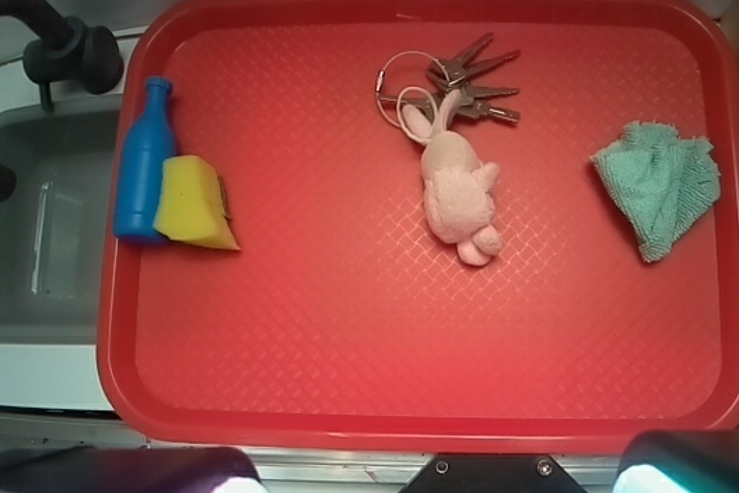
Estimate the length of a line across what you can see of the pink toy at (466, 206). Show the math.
Real size: about 10.7 cm
Opposite edges: (439, 107), (482, 265)
Apparent size = sqrt((482 - 439)^2 + (265 - 107)^2) = 164 px
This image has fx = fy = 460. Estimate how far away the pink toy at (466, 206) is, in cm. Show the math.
Distance = focal length * real size / apparent size = 460 * 10.7 / 164 = 30.0 cm
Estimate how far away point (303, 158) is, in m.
0.30
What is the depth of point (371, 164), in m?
0.30
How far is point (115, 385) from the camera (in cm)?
27.8
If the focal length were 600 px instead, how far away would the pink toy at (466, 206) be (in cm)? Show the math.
Distance = focal length * real size / apparent size = 600 * 10.7 / 164 = 39.1 cm
